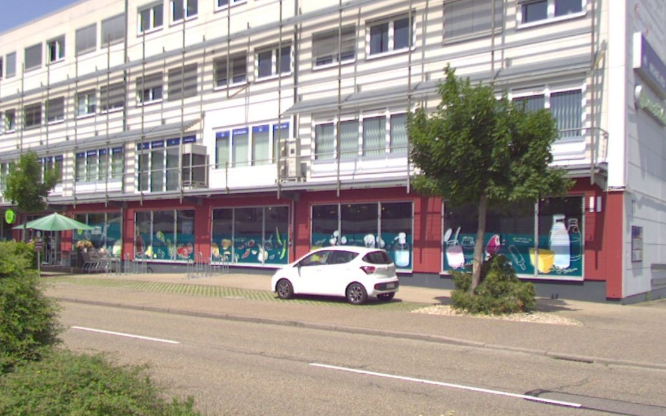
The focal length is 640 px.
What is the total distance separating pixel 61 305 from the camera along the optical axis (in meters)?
5.68

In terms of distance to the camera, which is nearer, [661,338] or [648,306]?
[661,338]

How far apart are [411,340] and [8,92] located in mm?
35319

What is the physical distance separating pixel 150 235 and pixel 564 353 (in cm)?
2308

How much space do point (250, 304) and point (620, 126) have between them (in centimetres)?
1123

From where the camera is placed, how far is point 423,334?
11679 millimetres

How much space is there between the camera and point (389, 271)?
56.3 ft

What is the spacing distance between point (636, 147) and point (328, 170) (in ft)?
33.0

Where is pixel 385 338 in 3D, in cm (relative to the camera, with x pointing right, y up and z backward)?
(95, -236, -1196)

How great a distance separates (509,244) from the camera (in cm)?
2009

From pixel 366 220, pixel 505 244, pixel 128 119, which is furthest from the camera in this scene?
pixel 366 220

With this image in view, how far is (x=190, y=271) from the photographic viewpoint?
2812cm

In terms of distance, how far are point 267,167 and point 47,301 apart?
66.2 feet

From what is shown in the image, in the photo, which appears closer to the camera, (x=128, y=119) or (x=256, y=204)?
(x=256, y=204)

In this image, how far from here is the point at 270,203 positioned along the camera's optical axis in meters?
25.5

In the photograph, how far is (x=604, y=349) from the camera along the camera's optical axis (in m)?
10.6

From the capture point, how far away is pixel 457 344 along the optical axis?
11167 millimetres

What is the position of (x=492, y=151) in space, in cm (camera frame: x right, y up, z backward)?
(361, 125, -1506)

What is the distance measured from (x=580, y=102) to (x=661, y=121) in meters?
5.86

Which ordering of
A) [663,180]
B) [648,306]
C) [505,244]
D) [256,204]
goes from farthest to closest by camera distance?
1. [256,204]
2. [663,180]
3. [505,244]
4. [648,306]

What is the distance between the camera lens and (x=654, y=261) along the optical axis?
21.9 metres

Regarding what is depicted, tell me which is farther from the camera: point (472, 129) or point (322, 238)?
point (322, 238)

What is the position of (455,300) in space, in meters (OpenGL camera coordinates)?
(3.44, -2.55, -18.40)
